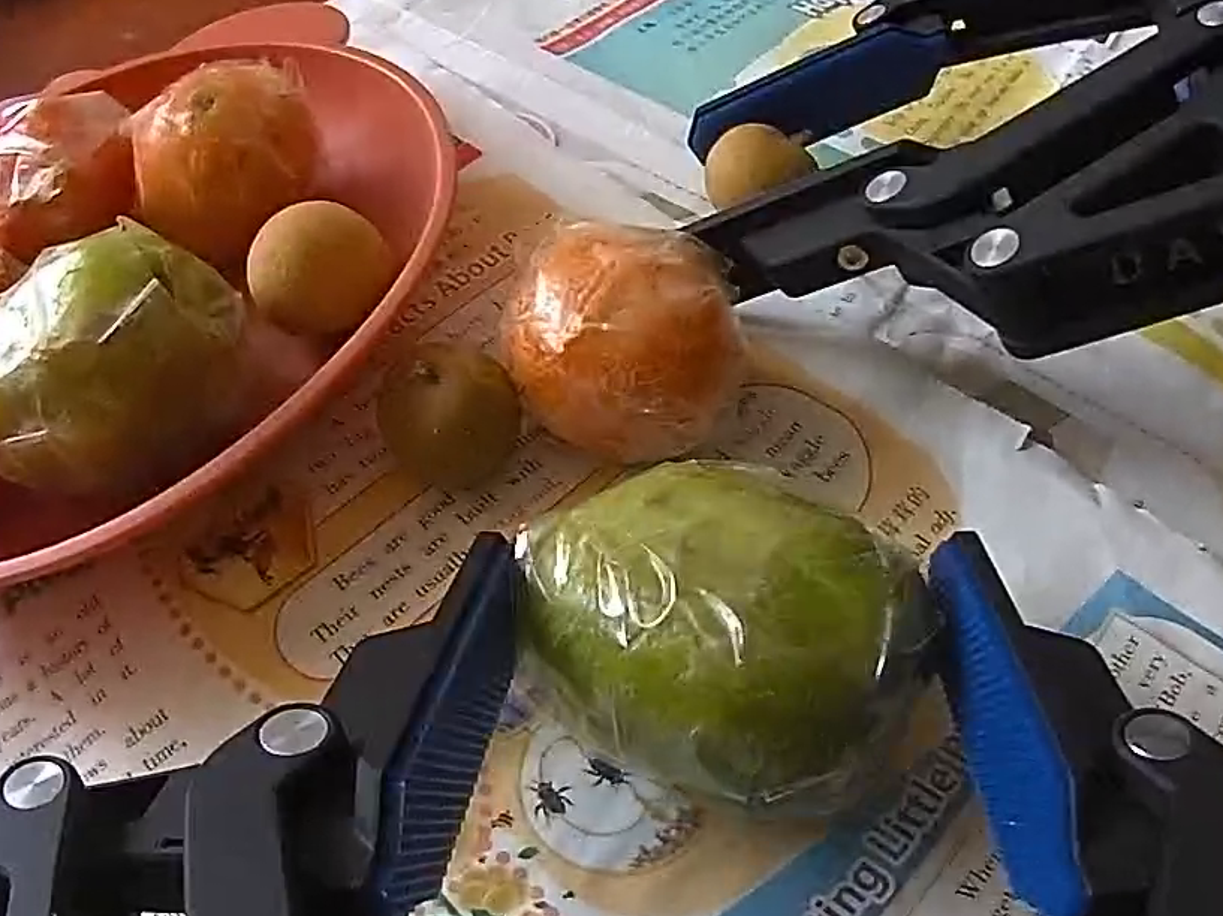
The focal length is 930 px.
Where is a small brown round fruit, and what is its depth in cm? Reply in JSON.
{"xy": [451, 410], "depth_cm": 13.7}
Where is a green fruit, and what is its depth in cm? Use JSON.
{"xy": [717, 626], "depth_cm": 9.7}
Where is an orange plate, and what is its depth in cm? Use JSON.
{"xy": [376, 120], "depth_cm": 18.4}
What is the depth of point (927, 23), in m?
0.182
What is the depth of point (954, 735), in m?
0.126
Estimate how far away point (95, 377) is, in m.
0.117
